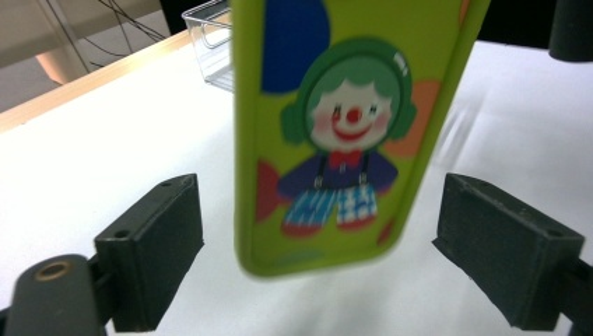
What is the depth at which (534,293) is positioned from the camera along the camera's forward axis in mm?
66

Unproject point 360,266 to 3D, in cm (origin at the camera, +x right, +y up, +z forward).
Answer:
(3.9, -6.1, 18.7)

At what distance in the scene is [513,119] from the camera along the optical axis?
10.91 inches

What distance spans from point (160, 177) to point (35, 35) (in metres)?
1.503

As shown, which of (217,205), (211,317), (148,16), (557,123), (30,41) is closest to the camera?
(211,317)

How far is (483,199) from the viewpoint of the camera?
8.1 cm

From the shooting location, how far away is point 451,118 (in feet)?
0.929

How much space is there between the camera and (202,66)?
0.334 metres

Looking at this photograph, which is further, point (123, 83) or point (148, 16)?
point (148, 16)

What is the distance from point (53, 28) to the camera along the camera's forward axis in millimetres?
1285

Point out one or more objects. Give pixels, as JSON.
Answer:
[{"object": "case", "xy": [343, 126]}]

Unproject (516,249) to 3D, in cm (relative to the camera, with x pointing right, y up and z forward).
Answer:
(5.1, -1.9, 7.0)

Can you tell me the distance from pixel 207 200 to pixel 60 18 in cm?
155.0

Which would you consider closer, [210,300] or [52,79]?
[210,300]

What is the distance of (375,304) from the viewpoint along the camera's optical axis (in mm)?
171

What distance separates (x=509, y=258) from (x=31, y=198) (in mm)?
304

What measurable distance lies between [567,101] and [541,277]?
323 mm

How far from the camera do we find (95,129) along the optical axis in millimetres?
292
